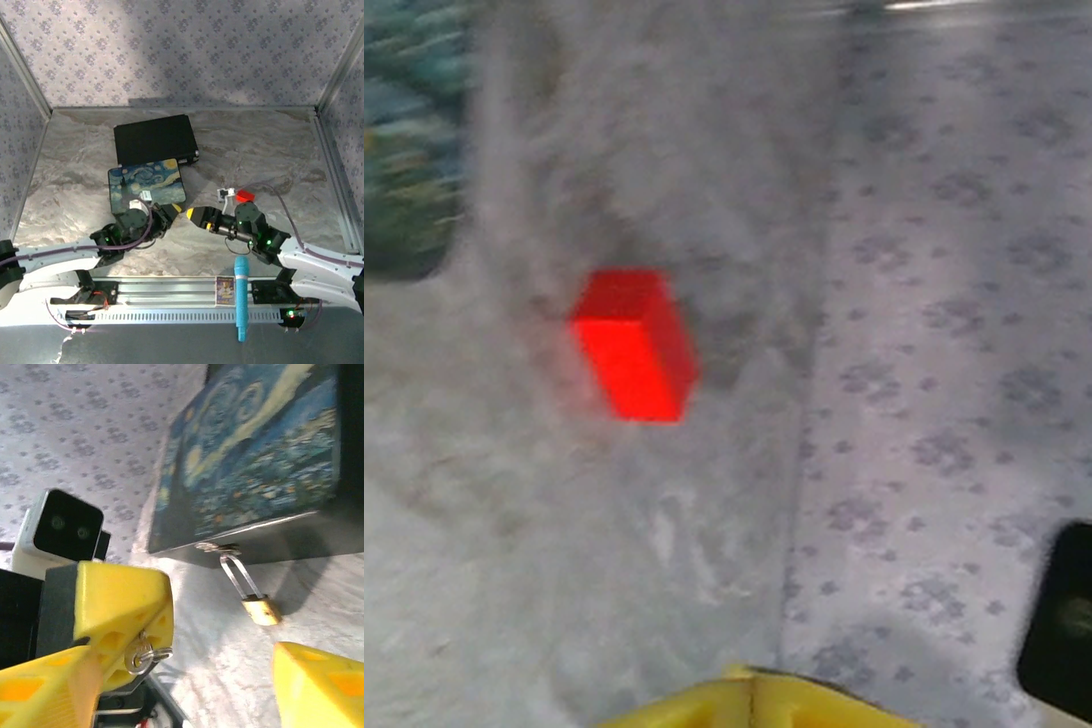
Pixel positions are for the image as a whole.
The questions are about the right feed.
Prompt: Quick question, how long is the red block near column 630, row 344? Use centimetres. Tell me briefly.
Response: Maybe 6.8 cm.

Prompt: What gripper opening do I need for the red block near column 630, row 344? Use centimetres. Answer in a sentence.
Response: I'd estimate 4.0 cm.

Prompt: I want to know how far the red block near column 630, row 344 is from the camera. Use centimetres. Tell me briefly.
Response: Roughly 34.6 cm from the viewpoint.

